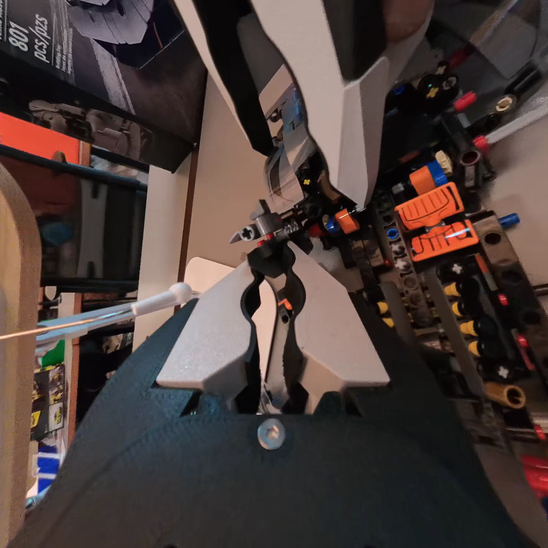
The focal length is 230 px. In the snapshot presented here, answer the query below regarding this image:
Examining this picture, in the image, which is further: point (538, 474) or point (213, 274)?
point (213, 274)

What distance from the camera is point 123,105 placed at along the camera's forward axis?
0.794ft

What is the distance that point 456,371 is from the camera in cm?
9.8

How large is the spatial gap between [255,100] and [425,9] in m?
0.086

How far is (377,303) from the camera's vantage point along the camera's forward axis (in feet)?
0.393

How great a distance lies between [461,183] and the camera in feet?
0.323

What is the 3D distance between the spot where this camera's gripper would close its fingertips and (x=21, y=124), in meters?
1.560

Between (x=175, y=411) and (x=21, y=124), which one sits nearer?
(x=175, y=411)

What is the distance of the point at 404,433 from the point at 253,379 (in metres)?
0.163

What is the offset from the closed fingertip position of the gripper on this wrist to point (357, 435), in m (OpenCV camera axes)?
(0.018, 0.050, -0.103)

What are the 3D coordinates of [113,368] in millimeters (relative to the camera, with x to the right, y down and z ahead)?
(-1182, 700, 1696)

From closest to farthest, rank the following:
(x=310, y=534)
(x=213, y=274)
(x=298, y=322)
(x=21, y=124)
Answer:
1. (x=310, y=534)
2. (x=298, y=322)
3. (x=213, y=274)
4. (x=21, y=124)

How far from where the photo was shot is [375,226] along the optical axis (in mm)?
128

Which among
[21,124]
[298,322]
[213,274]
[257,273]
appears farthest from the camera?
[21,124]

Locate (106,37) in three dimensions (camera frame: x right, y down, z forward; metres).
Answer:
(-0.161, -0.227, 0.221)

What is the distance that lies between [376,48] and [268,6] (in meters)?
0.031

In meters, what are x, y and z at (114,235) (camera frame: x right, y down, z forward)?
(-0.701, -0.168, 1.009)

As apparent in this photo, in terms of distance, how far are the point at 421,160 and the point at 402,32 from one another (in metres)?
0.059

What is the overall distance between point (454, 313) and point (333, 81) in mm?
98

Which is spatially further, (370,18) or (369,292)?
(369,292)

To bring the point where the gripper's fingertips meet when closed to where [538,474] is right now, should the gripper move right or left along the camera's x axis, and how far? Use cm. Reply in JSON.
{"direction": "right", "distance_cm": 9.6}

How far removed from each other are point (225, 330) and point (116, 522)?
4.7 centimetres

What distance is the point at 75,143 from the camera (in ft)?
3.674

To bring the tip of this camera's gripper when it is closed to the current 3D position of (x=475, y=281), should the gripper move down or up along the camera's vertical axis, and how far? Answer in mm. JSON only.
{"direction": "down", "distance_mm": 18}

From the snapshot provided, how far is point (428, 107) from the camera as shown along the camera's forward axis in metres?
0.103

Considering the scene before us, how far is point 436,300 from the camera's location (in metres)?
0.101

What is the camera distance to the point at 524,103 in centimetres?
10.4
